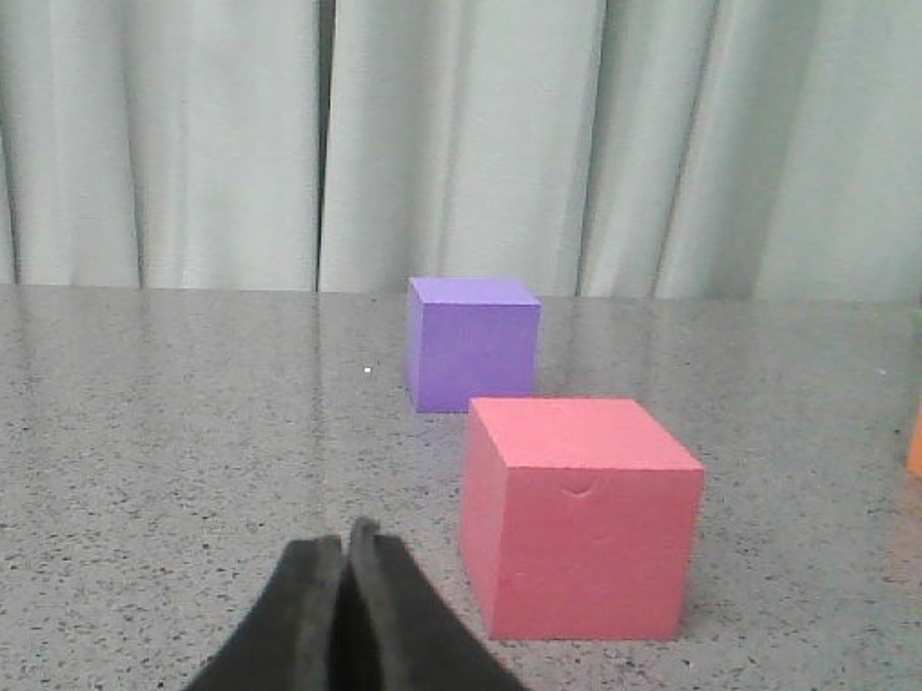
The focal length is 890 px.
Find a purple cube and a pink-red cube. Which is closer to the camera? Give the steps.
Purple cube: pixel (472, 325), depth ≈ 45.3 cm
Pink-red cube: pixel (581, 492), depth ≈ 26.5 cm
Comparison: 26.5 < 45.3
Answer: pink-red cube
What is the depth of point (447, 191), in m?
0.705
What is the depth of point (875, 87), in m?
0.693
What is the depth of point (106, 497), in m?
0.368
